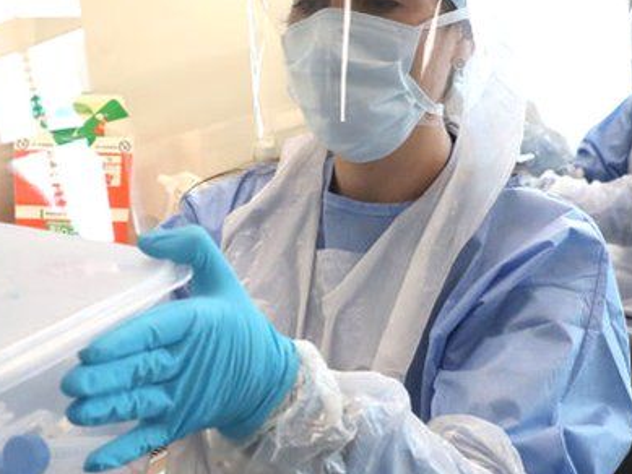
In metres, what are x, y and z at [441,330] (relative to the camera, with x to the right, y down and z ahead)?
(0.13, 0.10, 1.15)

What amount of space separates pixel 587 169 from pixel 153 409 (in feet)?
9.96

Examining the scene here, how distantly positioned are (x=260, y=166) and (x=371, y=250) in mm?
271

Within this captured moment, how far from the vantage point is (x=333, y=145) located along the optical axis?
1.24 m

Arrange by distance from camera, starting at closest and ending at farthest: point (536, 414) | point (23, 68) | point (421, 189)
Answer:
point (536, 414) < point (421, 189) < point (23, 68)

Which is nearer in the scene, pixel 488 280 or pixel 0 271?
pixel 0 271

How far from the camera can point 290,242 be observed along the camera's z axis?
4.25 ft

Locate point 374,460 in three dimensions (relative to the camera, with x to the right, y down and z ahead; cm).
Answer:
(5, 18, 89)

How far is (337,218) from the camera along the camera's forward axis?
130 centimetres

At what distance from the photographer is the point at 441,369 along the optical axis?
116 centimetres

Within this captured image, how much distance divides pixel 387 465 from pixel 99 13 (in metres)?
1.02

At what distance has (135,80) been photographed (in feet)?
5.90

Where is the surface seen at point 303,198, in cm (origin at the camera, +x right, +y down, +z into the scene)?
(-2, -4, 133)

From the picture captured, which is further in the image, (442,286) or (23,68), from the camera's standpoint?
(23,68)

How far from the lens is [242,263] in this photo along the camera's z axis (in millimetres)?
1312

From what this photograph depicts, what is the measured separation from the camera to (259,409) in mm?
836

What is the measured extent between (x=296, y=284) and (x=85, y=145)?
60 centimetres

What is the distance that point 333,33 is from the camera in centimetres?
123

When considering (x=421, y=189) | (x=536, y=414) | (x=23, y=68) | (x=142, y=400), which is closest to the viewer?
(x=142, y=400)

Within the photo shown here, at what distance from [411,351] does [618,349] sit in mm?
202

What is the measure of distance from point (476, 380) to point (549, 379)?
0.07 m

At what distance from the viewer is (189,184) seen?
192 centimetres

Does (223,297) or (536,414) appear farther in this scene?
(536,414)
